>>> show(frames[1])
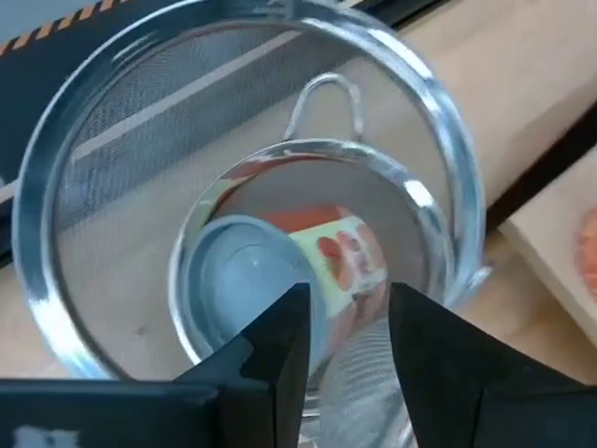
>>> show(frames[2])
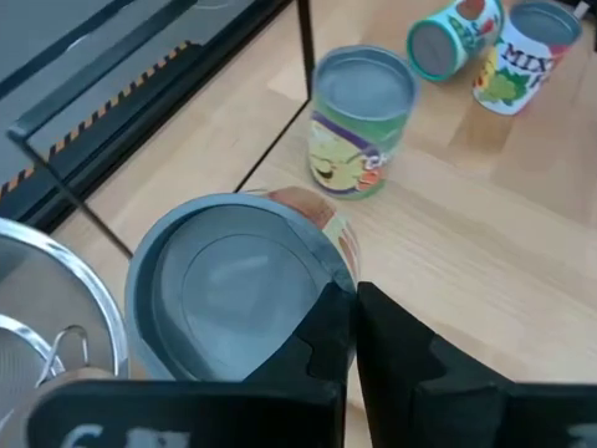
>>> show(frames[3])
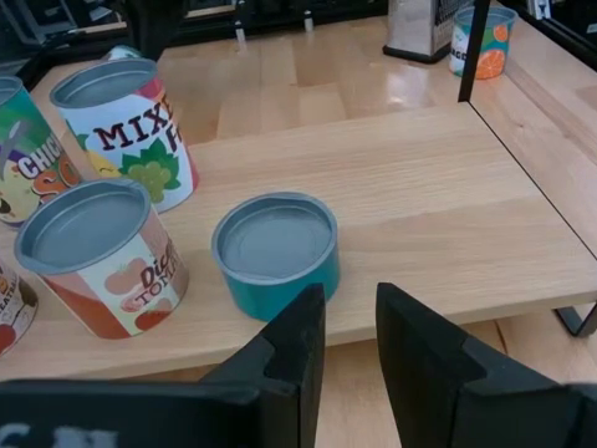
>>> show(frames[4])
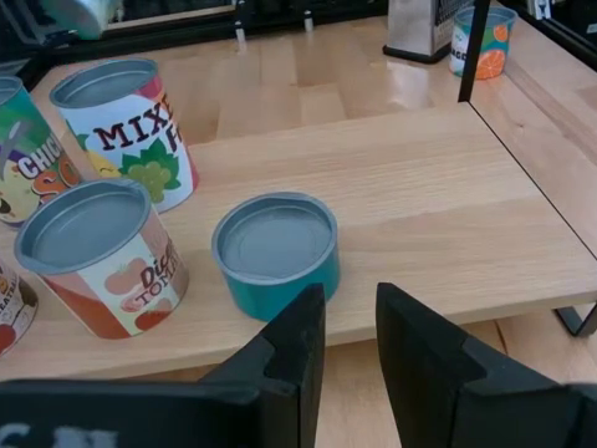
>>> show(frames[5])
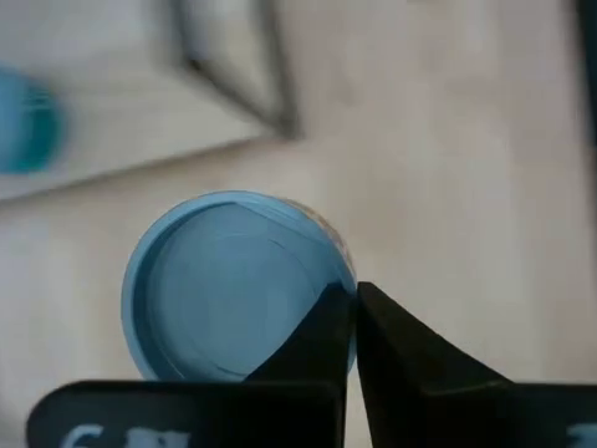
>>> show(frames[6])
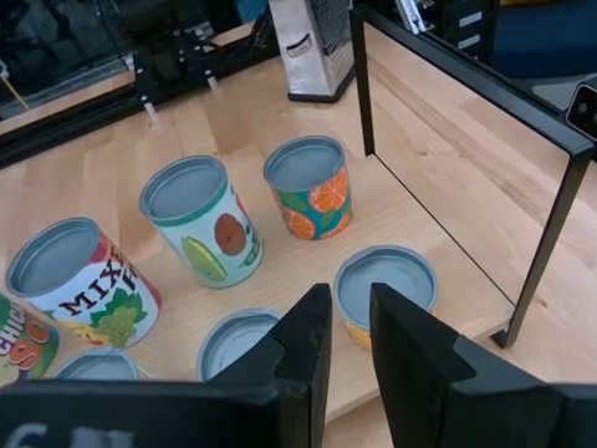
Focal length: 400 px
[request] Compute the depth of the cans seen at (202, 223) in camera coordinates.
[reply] About 27.1 centimeters
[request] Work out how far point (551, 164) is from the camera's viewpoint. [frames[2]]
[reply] About 37.9 centimeters
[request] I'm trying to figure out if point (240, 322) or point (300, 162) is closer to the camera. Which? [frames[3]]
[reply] Point (240, 322)
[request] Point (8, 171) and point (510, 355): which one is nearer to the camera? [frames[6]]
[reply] Point (510, 355)
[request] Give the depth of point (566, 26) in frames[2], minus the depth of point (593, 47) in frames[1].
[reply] 7.5 centimeters
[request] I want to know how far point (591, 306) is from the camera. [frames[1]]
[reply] About 18.1 centimeters
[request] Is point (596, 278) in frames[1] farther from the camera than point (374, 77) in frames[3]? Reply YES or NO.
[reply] NO
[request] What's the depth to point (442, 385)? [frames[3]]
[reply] About 6.2 centimeters
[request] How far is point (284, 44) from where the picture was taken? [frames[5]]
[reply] About 27.8 centimeters
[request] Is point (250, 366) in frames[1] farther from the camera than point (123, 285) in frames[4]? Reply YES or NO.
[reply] NO
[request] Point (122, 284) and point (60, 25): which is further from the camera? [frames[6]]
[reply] Point (60, 25)
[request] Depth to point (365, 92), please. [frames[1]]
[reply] About 23.9 centimeters
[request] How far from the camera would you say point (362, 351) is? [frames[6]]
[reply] About 26.0 centimeters
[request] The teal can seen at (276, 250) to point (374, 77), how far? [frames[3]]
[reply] About 35.5 centimeters
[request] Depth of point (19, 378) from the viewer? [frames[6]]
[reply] About 29.5 centimeters
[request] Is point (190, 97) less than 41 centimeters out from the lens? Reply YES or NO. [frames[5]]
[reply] YES
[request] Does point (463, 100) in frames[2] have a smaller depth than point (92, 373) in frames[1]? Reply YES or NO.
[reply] NO
